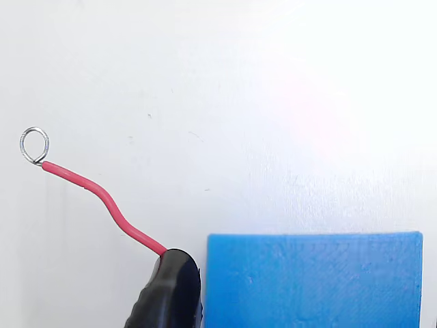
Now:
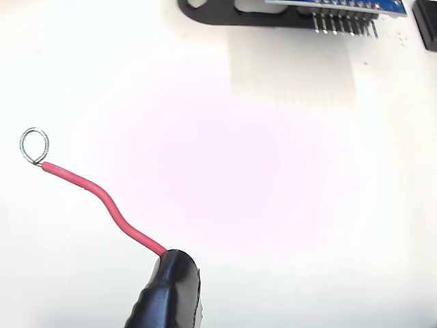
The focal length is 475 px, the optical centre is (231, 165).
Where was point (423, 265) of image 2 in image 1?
out of view
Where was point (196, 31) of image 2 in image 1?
out of view
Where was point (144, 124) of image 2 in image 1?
out of view
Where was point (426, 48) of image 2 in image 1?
out of view
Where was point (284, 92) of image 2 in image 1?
out of view
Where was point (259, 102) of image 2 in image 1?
out of view
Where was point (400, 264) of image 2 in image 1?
out of view
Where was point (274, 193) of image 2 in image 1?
out of view
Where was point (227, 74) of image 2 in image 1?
out of view
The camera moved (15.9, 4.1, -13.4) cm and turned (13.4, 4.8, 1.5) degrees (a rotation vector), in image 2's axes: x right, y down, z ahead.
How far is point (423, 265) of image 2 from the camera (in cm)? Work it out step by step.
Same point in image 1: out of view, so can't triangulate
Estimated depth: about 27.2 cm
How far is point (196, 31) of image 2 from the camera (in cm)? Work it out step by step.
Same point in image 1: out of view, so can't triangulate
Estimated depth: about 34.0 cm
